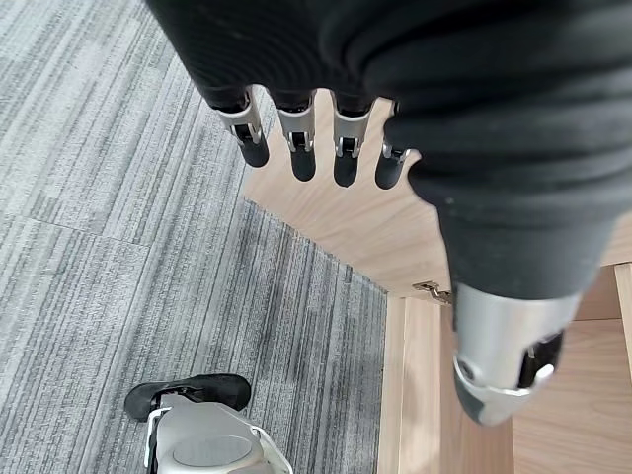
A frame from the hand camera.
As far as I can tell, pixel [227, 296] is 582 mm from the camera.
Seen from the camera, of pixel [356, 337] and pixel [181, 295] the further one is pixel [356, 337].
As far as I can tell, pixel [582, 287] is 61 mm from the camera.
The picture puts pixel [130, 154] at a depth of 567 mm.
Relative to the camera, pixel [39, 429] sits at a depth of 424 mm.
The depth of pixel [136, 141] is 577 mm.
